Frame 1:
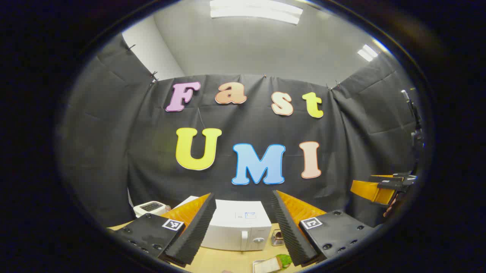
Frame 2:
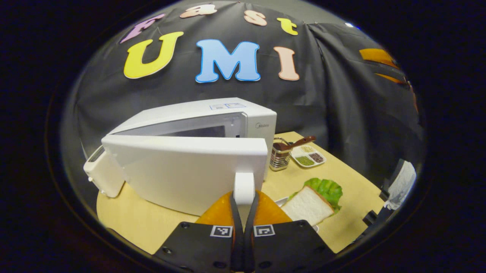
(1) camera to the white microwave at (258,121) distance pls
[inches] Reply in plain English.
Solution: Somewhere near 10.6 inches.
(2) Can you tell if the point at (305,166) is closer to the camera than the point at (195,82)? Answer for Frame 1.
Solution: Yes
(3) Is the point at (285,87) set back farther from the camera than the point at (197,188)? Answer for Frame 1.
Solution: Yes
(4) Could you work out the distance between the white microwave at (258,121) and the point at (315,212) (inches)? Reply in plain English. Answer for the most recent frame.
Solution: approx 10.7 inches
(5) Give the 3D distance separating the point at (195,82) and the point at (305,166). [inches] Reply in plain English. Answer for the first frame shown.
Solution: It comes to 49.1 inches.
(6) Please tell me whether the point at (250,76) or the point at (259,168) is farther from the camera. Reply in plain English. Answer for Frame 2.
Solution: The point at (250,76) sits farther back.
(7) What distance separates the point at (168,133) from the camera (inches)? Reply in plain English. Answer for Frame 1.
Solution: I'd say 32.0 inches.
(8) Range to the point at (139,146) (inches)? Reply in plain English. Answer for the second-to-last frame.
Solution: About 29.4 inches from the camera.
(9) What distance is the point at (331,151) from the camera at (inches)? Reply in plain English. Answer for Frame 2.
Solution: The depth is 32.3 inches.
